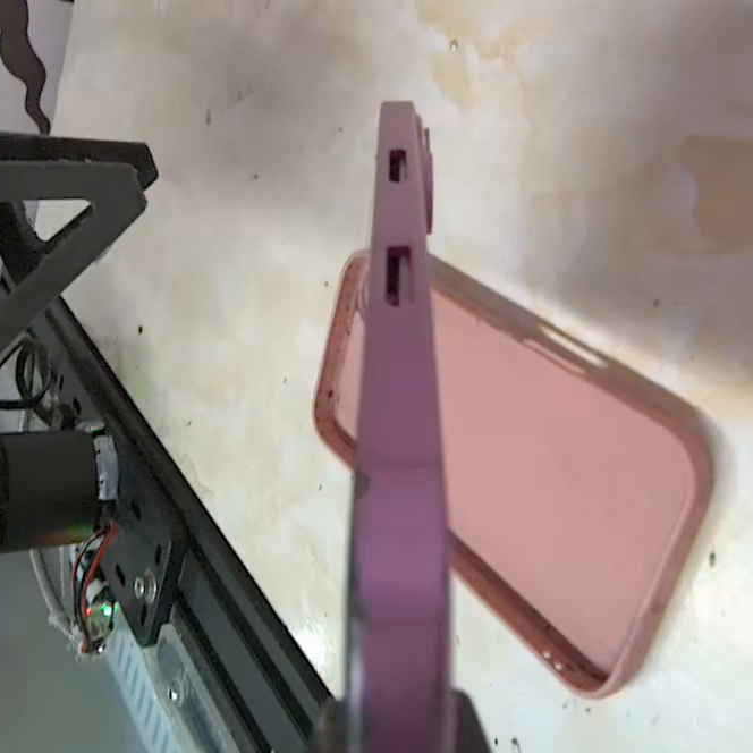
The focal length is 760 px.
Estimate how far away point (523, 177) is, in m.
0.239
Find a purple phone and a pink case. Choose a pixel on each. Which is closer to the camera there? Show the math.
Purple phone: pixel (399, 701), depth ≈ 6.0 cm
Pink case: pixel (574, 446), depth ≈ 21.7 cm
Depths: 6.0 < 21.7
Closer: purple phone
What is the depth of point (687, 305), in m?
0.195
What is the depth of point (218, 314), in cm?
38.0
